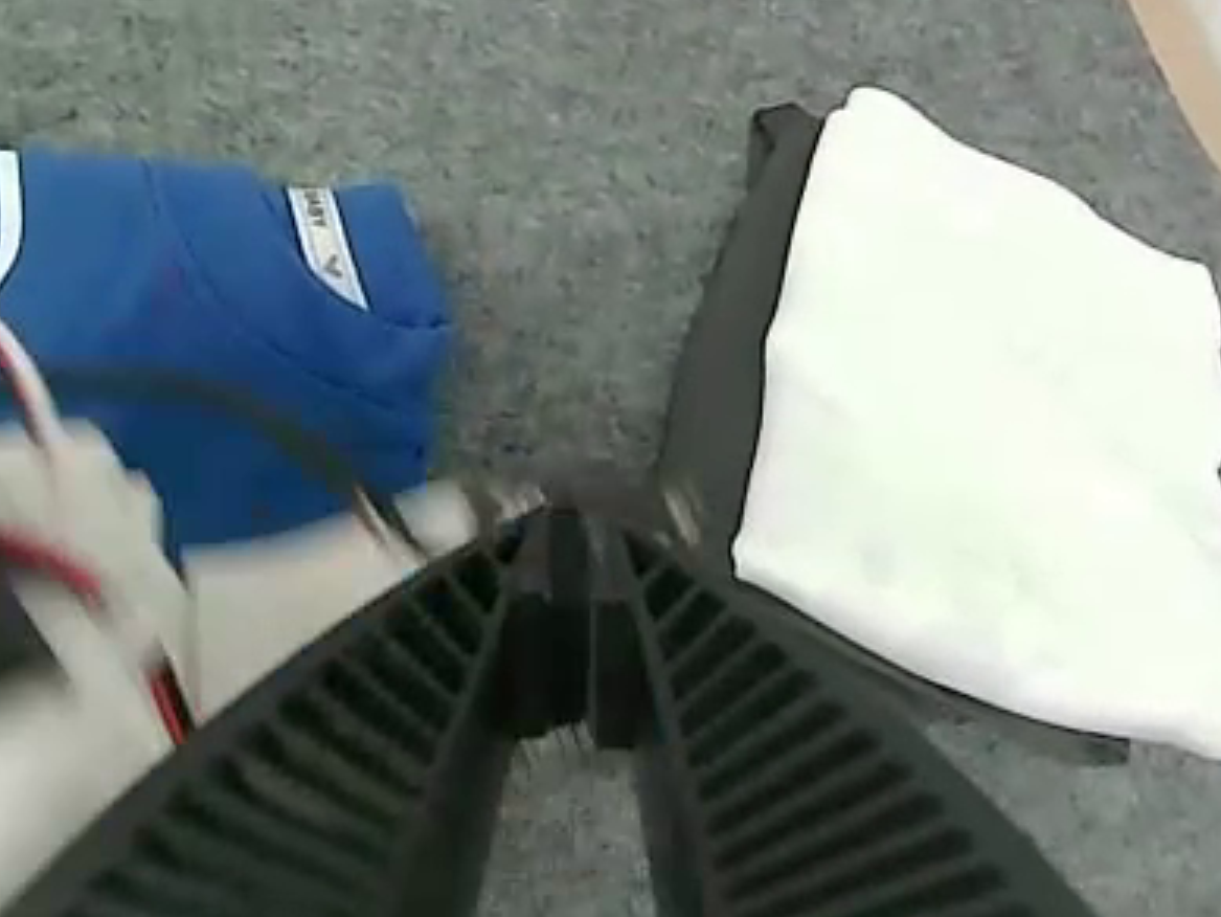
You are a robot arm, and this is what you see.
7 centimetres wide hole, the white folded shirt at pixel (999,425) pass or not
Options: No | Yes
Answer: No
how far between the blue shirt at pixel (120,337) and the white folded shirt at pixel (999,425)
Options: 22.7 centimetres | 10.9 centimetres
Answer: 22.7 centimetres
